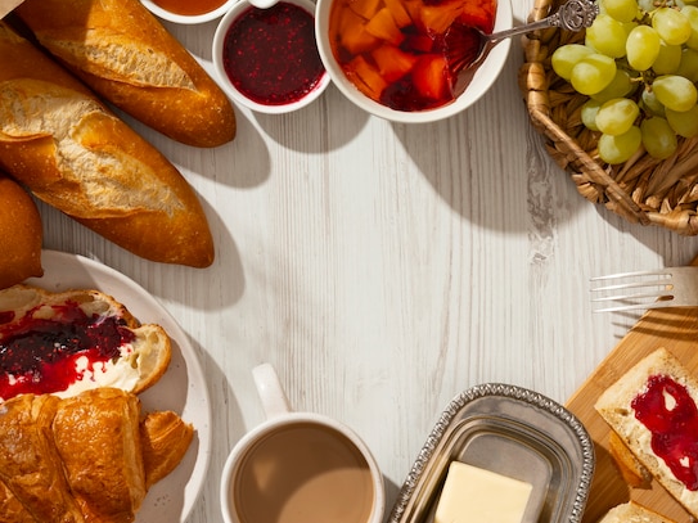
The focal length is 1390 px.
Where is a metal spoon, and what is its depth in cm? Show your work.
Location: (482, 43)
Edge pixels: (445, 53), (597, 7)
Size in pixels = sqrt((597 - 445)^2 + (53 - 7)^2) = 159 px
Actual size: about 8.4 cm
Distance = focal length * actual size / size in pixels = 1390 * 8.4 / 159 = 73.4 cm
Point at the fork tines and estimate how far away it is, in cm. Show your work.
Location: (634, 291)
Edge pixels: (591, 298), (672, 285)
Size in pixels = sqrt((672 - 591)^2 + (298 - 285)^2) = 82 px
Actual size: about 4.6 cm
Distance = focal length * actual size / size in pixels = 1390 * 4.6 / 82 = 78.0 cm
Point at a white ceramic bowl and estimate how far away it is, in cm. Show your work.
Location: (226, 77)
Edge pixels: (234, 5), (286, 112)
Size in pixels = sqrt((286 - 234)^2 + (112 - 5)^2) = 119 px
Actual size: about 6.4 cm
Distance = focal length * actual size / size in pixels = 1390 * 6.4 / 119 = 74.8 cm
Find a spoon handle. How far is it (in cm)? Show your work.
Location: (558, 19)
Edge pixels: (489, 39), (597, 8)
Size in pixels = sqrt((597 - 489)^2 + (39 - 8)^2) = 112 px
Actual size: about 5.7 cm
Distance = focal length * actual size / size in pixels = 1390 * 5.7 / 112 = 70.7 cm
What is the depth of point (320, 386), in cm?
79.2
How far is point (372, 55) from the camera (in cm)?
73.5
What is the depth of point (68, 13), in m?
0.73
